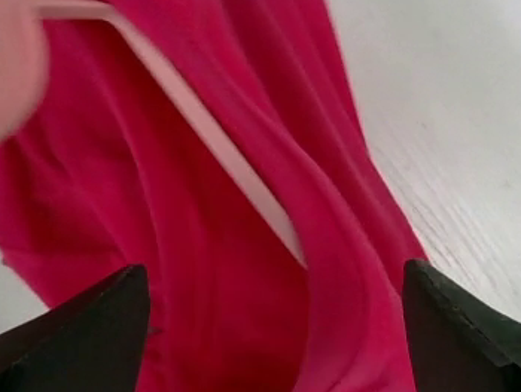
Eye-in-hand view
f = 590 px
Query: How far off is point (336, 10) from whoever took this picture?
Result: Looks like 0.352 m.
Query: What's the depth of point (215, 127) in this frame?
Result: Maybe 0.185 m.
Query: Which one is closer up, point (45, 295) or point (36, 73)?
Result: It looks like point (36, 73) is nearer.
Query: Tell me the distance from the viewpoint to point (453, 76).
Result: Estimated at 0.346 m.
